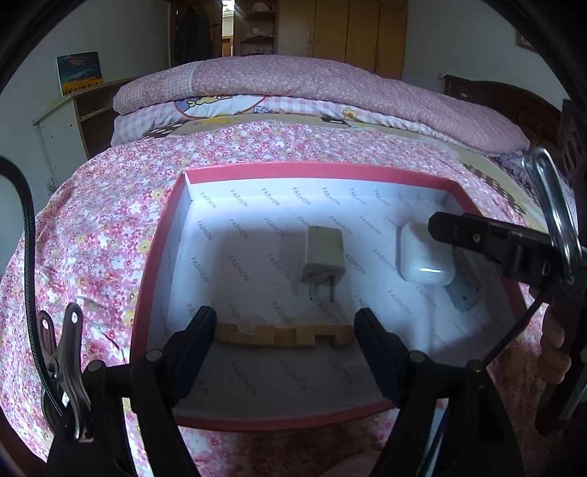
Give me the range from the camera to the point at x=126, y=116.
0.502 m.
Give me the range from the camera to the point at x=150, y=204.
0.182 m.
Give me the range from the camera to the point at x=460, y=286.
0.139 m.
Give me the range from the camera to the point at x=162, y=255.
0.128 m.
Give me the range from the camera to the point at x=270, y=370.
0.110 m.
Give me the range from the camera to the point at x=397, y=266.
0.154 m.
